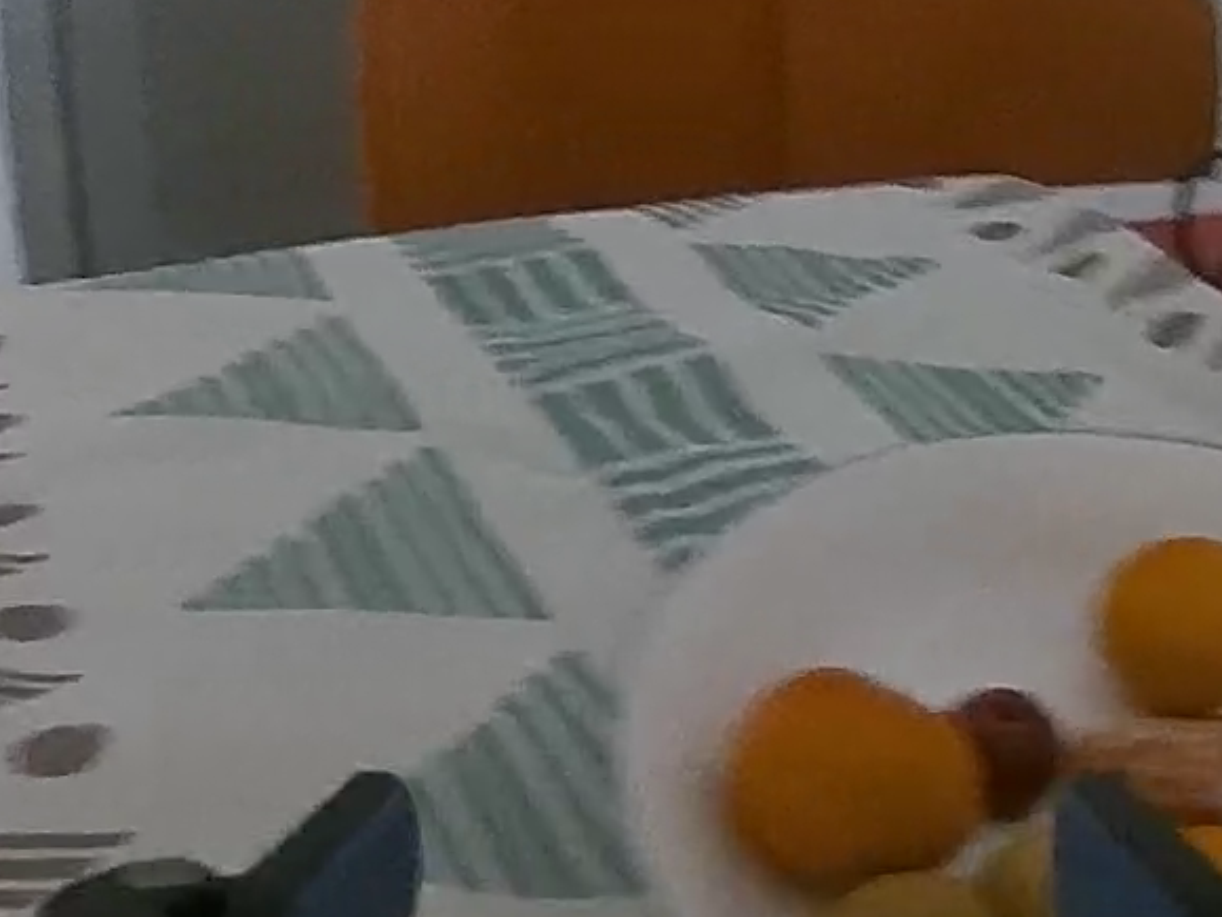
Would the small orange fruit near [845, 778] go between two walls 20 mm apart?
[A] No
[B] Yes

A

Tell me the distance from the viewpoint to the white plate near [940, 570].
[A] 147 mm
[B] 323 mm

B

How far would I have to move to get from the small orange fruit near [845, 778] to the white plate near [940, 570] in a straight line?
[A] 79 mm
[B] 53 mm
[C] 118 mm

A

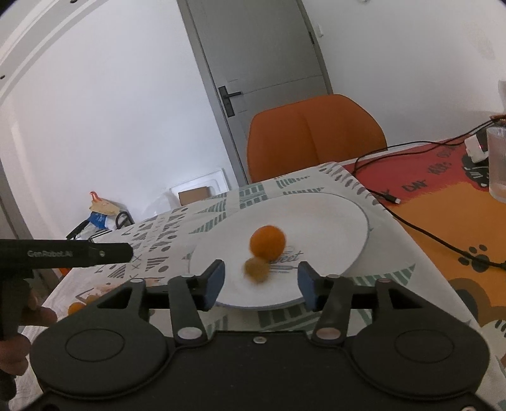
Would the peeled citrus fruit near [268, 242] go between two walls 17 mm apart?
[A] No
[B] Yes

A

Tell me the distance from the viewpoint to the white plate near [325, 229].
[A] 155 mm
[B] 281 mm

B

How far would I have to move to get from the white plate near [325, 229] to the peeled citrus fruit near [268, 242] in a straight line?
[A] 74 mm
[B] 630 mm
[C] 152 mm
[D] 309 mm

A

